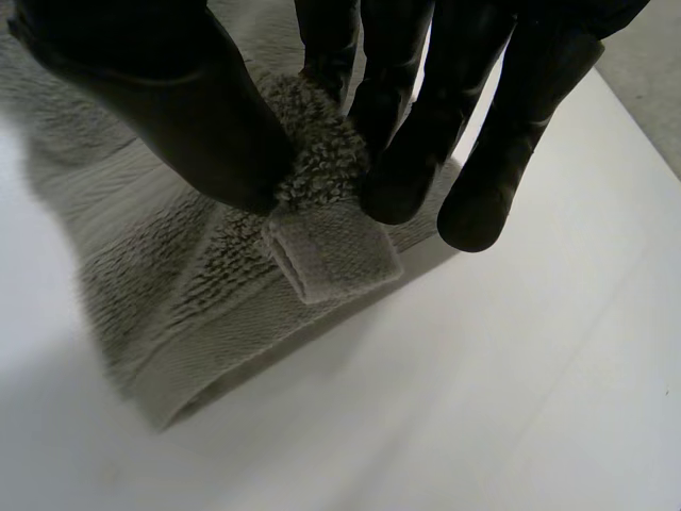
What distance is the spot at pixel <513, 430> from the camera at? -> 24.7 cm
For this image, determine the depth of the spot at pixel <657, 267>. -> 39.8 cm
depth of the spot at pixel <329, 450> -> 19.4 cm
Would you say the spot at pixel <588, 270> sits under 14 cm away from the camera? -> no
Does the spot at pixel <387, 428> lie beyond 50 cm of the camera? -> no
